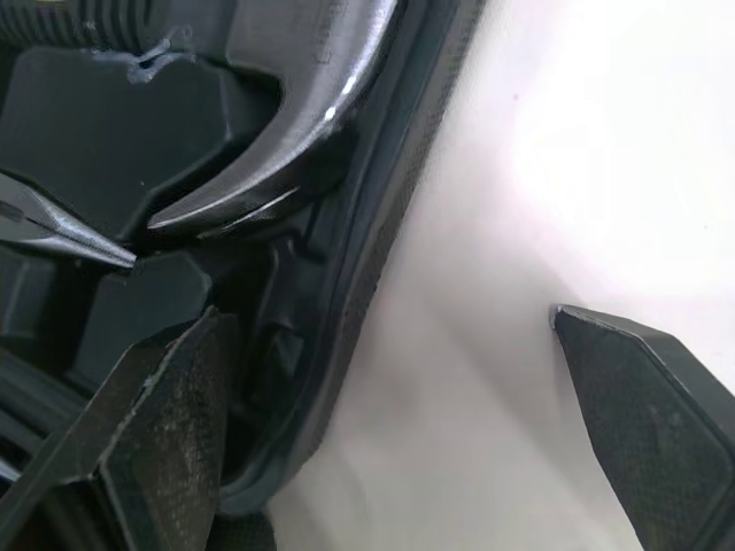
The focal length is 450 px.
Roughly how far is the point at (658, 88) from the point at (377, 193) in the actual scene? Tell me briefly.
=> Taking depth into account, the point at (658, 88) and the point at (377, 193) are 6.5 centimeters apart.
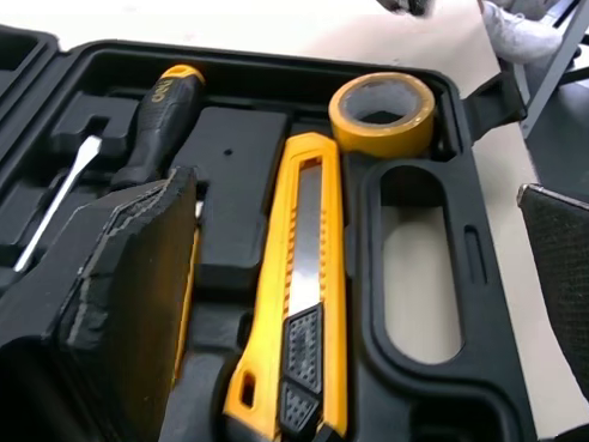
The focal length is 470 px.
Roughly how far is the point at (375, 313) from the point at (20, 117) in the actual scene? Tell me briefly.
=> Taking depth into account, the point at (375, 313) and the point at (20, 117) are 16.0 centimeters apart.
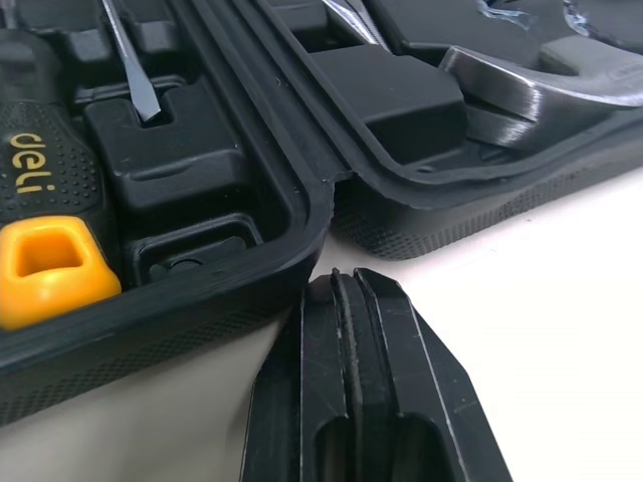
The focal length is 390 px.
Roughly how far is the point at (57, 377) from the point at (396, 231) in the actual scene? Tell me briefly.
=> Taking depth into account, the point at (57, 377) and the point at (396, 231) are 7.1 centimeters apart.
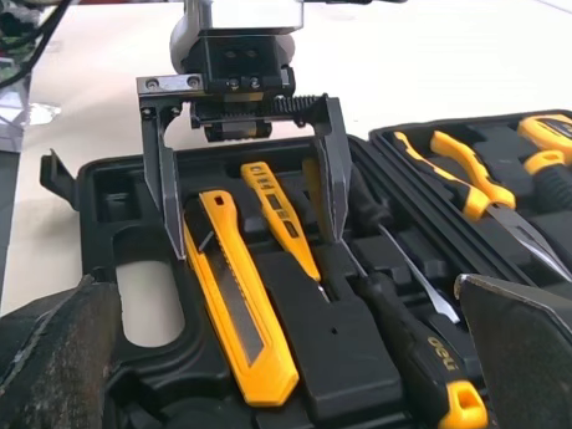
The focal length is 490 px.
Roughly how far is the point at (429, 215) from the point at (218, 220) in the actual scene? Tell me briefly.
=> Taking depth into account, the point at (429, 215) and the point at (218, 220) are 11.6 centimeters apart.
